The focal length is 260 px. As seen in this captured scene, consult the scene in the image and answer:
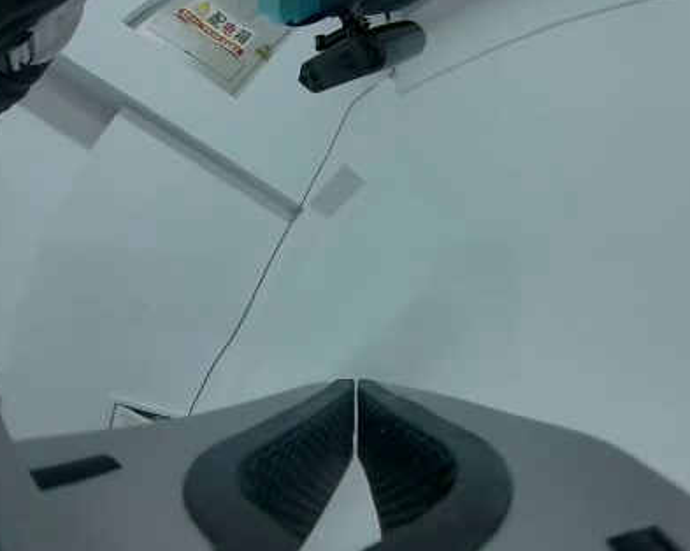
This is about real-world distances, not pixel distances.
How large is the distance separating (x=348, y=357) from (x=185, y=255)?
21.78 inches

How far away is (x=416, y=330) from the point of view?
1.713 feet

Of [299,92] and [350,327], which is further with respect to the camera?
[299,92]

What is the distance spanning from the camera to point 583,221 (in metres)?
0.341

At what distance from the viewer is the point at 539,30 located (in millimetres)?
496

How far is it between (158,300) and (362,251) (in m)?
0.611

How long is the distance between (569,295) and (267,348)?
2.875ft

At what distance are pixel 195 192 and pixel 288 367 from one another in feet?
1.974

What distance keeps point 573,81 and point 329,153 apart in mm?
790

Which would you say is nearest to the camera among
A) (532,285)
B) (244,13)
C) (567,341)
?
(567,341)

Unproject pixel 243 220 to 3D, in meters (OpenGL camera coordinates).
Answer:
(-0.335, 0.177, -0.825)

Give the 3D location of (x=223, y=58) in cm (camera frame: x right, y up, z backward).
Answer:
(-42.6, 73.0, -68.9)

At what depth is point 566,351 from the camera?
12.23 inches

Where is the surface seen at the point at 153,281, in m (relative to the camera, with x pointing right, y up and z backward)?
(-0.549, -0.028, -0.674)

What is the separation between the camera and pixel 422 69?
0.911 meters

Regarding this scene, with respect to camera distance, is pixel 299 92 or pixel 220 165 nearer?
pixel 220 165

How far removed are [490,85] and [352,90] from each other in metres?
0.613

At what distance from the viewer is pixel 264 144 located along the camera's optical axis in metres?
0.793

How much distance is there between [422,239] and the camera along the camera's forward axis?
1.979ft

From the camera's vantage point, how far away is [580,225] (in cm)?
34.4

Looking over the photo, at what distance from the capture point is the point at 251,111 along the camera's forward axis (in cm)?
75.4

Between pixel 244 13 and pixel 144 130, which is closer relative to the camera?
pixel 144 130

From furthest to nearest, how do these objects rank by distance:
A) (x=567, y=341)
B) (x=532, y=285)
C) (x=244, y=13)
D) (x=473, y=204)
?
(x=244, y=13), (x=473, y=204), (x=532, y=285), (x=567, y=341)
